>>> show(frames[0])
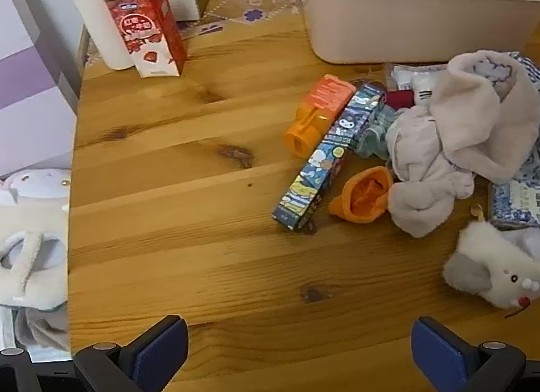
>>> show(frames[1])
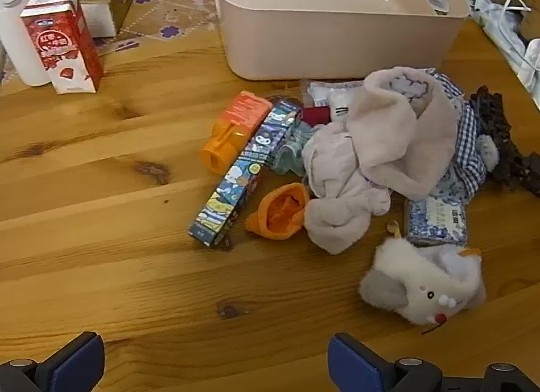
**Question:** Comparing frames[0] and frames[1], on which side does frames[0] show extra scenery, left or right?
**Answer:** left

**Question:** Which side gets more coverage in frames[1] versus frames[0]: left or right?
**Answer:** right

